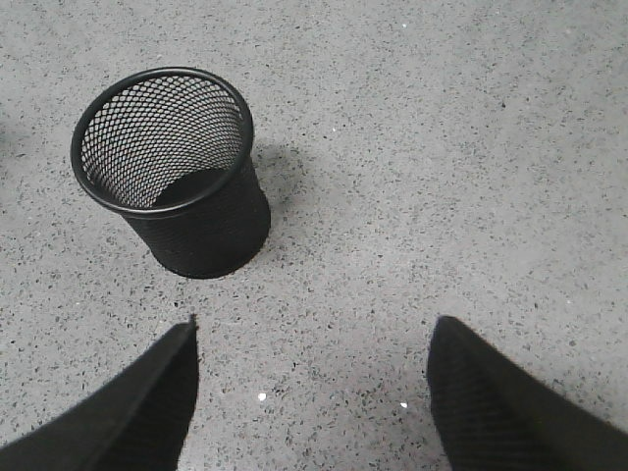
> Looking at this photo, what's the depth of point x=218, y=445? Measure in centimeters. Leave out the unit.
26.3
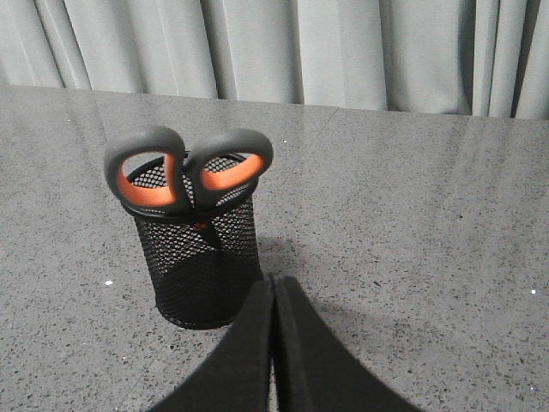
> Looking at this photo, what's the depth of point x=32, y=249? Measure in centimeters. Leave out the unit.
38.5
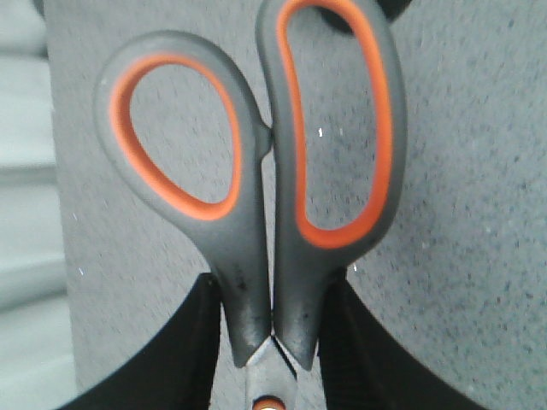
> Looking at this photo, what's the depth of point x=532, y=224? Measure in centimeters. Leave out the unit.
26.8
